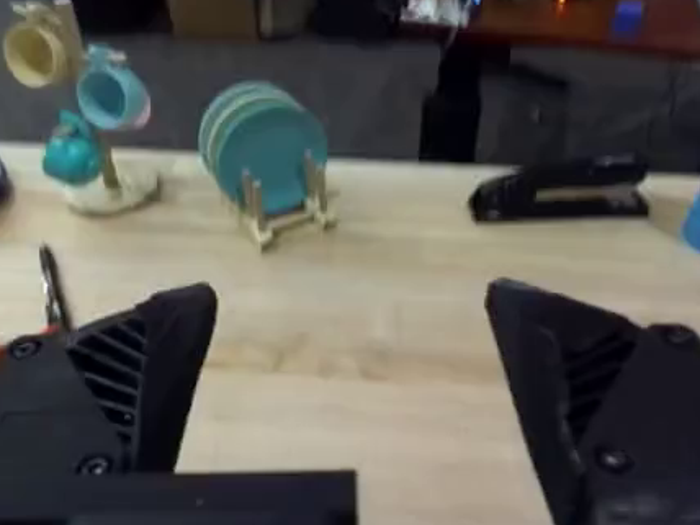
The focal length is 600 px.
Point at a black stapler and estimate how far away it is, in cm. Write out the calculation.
Pixel: (574, 188)
Opposite edges: (476, 191), (636, 185)
Apparent size = √((636 − 476)² + (191 − 185)²) = 160 px
Real size ≈ 16.6 cm
Distance = focal length × real size ÷ apparent size = 600 × 16.6 ÷ 160 = 62.2 cm
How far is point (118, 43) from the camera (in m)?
3.157
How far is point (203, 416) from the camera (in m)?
0.443
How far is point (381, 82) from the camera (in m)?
2.788
